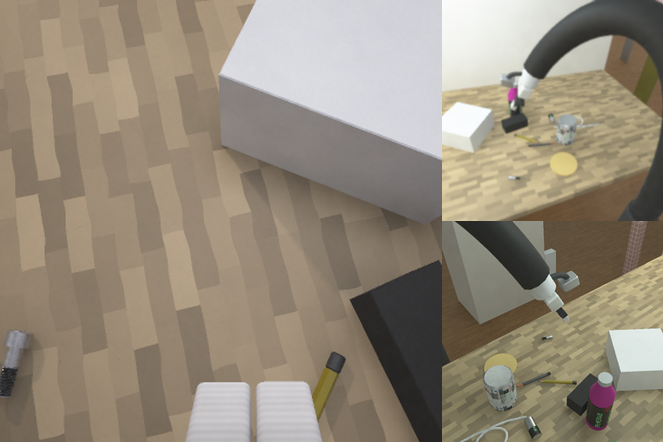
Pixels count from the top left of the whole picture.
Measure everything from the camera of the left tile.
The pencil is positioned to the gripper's right.
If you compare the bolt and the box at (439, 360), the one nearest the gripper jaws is the box.
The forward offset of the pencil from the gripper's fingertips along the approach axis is seventeen centimetres.
